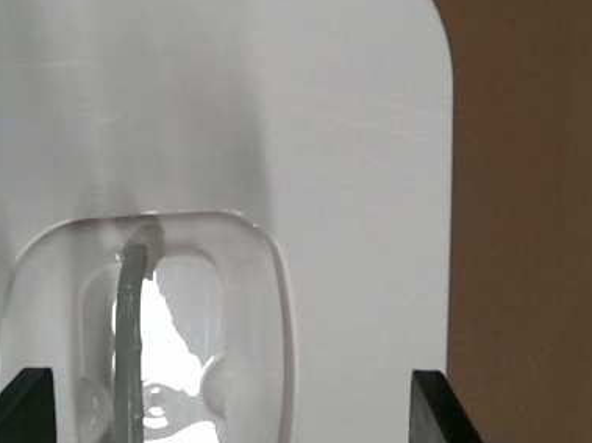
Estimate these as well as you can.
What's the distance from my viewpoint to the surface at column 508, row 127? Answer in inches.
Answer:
16.6 inches
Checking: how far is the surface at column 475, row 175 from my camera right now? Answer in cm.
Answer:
41.7 centimetres
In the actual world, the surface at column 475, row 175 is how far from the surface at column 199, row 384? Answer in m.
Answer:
0.268 metres
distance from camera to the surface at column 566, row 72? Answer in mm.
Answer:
432 millimetres
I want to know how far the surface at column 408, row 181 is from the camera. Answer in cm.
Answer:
23.4 centimetres
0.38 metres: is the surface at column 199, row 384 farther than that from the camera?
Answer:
Nope
